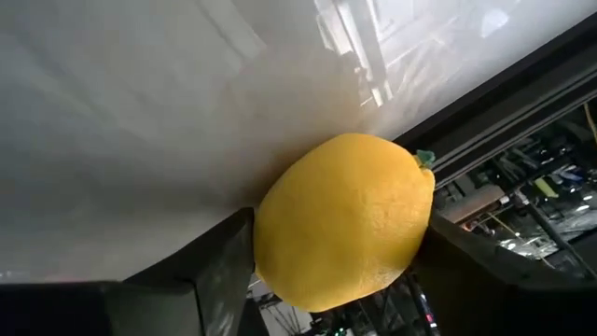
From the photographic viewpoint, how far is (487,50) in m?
0.102

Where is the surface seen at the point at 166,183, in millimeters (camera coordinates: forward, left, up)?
(80, 36, -4)

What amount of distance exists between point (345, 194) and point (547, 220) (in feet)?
12.397

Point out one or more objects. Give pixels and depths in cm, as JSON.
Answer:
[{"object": "lemon", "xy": [347, 219], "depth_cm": 8.5}]

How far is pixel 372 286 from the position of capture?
90mm

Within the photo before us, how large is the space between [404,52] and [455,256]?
0.179ft

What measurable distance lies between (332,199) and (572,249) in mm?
3938

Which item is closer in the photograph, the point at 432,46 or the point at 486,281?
the point at 486,281

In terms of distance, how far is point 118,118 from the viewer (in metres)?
0.056

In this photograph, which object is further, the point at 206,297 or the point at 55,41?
the point at 206,297

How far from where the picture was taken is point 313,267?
0.288 ft

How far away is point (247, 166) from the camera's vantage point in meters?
0.093

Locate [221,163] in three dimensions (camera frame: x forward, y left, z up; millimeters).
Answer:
(85, 23, 2)

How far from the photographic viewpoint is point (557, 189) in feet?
9.562

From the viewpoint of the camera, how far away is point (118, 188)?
73mm

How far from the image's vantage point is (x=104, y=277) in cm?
11.4

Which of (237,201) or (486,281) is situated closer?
(486,281)
